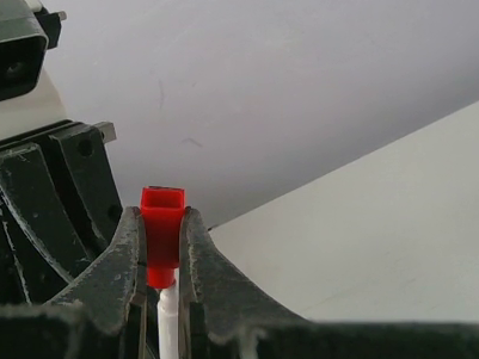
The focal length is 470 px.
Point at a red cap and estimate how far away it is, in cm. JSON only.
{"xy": [161, 209], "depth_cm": 13.7}
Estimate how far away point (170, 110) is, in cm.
72.2
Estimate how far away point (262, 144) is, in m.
0.765
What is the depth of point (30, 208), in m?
0.191
